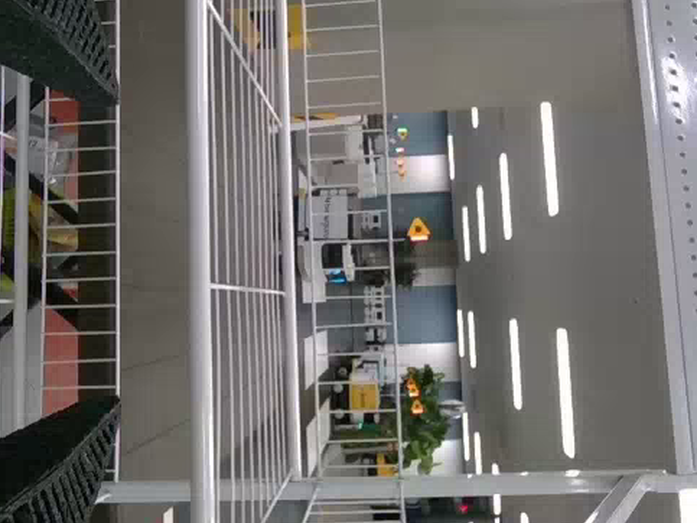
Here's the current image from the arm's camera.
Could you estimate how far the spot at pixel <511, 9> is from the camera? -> Approximately 1.56 m
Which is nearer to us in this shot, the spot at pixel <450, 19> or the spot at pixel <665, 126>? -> The spot at pixel <665, 126>
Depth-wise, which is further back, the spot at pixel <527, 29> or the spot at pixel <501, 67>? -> The spot at pixel <501, 67>
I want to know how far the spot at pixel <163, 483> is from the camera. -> Approximately 0.53 m
